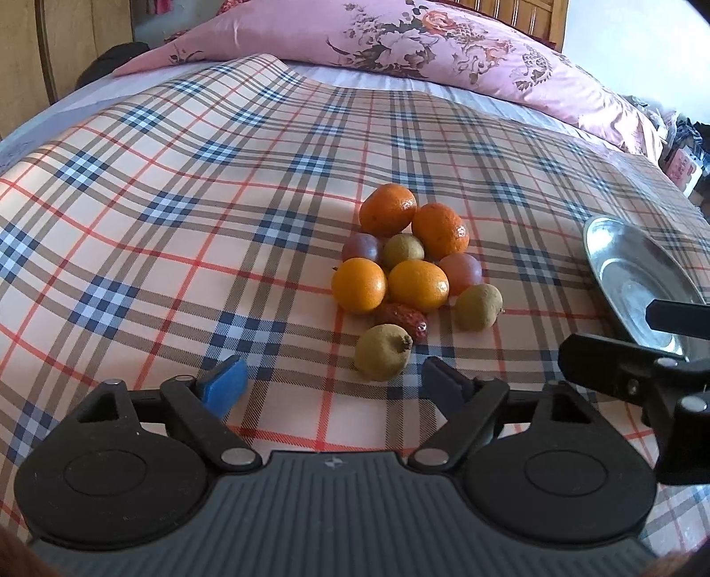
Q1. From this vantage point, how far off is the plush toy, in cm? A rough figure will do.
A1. not in the image

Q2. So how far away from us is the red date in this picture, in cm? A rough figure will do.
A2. 18

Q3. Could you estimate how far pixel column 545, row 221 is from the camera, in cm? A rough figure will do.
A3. 27

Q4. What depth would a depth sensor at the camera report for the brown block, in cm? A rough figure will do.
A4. brown block not found

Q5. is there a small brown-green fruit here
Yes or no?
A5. yes

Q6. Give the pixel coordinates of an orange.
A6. column 358, row 285

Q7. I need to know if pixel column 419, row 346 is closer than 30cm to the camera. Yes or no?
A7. yes

